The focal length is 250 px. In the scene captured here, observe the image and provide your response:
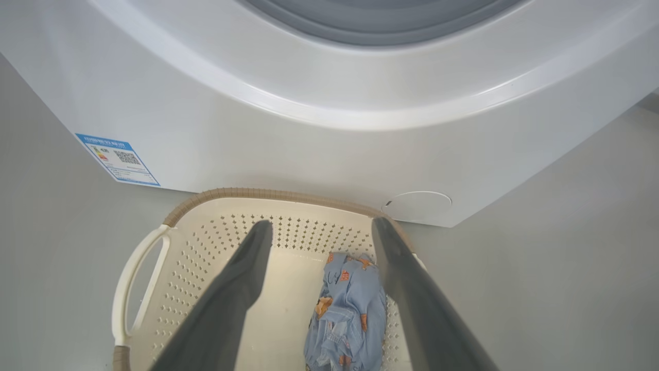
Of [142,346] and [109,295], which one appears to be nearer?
[142,346]

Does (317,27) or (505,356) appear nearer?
(317,27)

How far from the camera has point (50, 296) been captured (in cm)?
30.3

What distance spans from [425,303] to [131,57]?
270mm

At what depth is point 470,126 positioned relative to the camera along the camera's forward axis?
25.5cm

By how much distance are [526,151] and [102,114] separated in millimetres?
465

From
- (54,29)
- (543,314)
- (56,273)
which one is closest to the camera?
(54,29)

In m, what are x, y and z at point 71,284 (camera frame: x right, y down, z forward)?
(-0.340, 0.139, 0.316)

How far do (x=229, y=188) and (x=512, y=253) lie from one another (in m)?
0.54

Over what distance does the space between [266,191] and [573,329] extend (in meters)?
0.59

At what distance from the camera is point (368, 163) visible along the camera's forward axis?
31.6 centimetres

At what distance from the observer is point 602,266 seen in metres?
0.53

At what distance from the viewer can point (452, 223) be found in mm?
462

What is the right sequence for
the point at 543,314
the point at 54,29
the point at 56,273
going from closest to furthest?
the point at 54,29
the point at 56,273
the point at 543,314

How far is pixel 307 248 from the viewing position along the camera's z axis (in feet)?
1.27

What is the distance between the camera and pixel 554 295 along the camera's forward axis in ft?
1.52

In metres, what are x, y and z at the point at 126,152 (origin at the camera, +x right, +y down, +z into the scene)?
(-0.257, -0.034, 0.313)

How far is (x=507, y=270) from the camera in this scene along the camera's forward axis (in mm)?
471

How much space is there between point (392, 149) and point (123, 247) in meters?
0.40

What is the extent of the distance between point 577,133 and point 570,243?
44.4cm

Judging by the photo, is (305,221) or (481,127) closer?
(481,127)

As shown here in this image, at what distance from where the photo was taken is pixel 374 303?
0.30 metres

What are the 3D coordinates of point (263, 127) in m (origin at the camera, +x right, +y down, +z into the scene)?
(-0.070, -0.055, 0.269)
